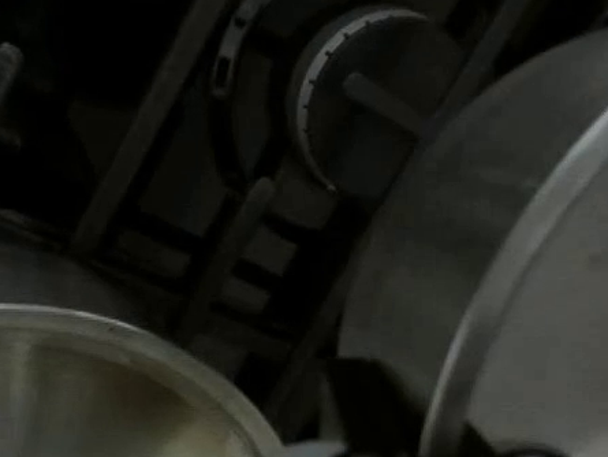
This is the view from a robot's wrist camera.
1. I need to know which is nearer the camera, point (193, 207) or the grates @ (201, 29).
grates @ (201, 29)
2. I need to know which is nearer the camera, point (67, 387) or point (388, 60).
point (67, 387)
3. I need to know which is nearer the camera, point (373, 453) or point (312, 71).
point (373, 453)
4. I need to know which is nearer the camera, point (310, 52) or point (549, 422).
point (549, 422)
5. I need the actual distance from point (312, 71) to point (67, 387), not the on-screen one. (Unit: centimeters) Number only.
19.6
